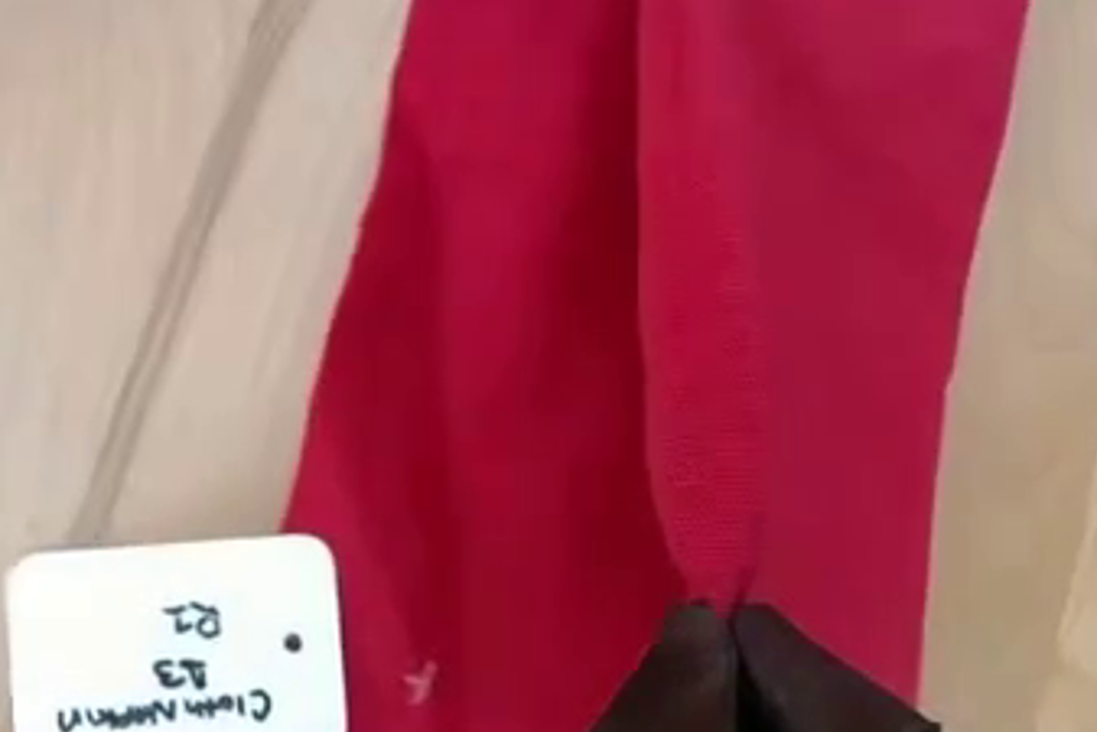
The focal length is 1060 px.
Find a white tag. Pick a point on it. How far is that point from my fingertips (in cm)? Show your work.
Where the fingertips would meet: pixel (718, 670), depth ~ 11.0 cm
White tag: pixel (174, 655), depth ~ 16.7 cm
Forward = object depth - fingertip depth = 16.7 - 11.0 = 5.7 cm
Right of the fingertips ~ -8.1 cm
Down from the fingertips ~ 0.8 cm
Distance = sqrt(forward**2 + right**2 + down**2) = sqrt(5.7**2 + (-8.1)**2 + 0.8**2) = 9.9 cm
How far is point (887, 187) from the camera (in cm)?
22.4
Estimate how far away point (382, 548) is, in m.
0.183
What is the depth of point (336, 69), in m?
0.190
